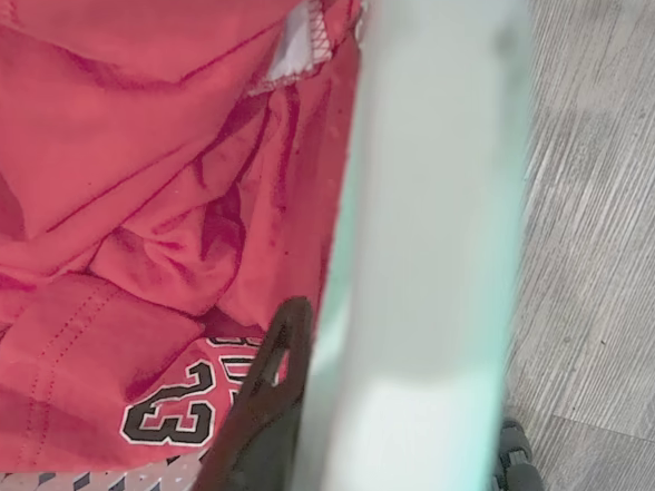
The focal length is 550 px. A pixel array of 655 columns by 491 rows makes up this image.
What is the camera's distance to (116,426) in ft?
0.600

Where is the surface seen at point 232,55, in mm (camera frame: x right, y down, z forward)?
(-24, -47, 133)

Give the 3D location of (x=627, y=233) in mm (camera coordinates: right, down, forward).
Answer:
(216, -9, 398)

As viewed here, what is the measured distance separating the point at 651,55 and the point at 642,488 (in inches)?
13.40

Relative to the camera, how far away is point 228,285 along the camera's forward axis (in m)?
0.193

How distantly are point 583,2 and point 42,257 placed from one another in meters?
0.365

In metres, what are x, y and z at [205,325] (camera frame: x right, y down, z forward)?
(-0.045, 0.029, 0.201)

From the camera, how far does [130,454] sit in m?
0.186

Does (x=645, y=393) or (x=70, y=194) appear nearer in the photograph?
(x=70, y=194)

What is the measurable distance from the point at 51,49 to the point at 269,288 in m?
0.100

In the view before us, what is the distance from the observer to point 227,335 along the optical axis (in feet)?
0.661

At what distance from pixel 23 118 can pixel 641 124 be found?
1.266 ft

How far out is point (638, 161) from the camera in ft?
1.268

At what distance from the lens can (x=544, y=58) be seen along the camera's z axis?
37.4 centimetres

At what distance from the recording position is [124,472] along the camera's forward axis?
198 millimetres

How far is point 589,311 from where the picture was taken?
41.4cm

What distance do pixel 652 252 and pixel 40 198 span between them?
0.400 meters

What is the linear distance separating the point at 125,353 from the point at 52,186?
0.198ft

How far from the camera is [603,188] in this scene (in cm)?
39.3
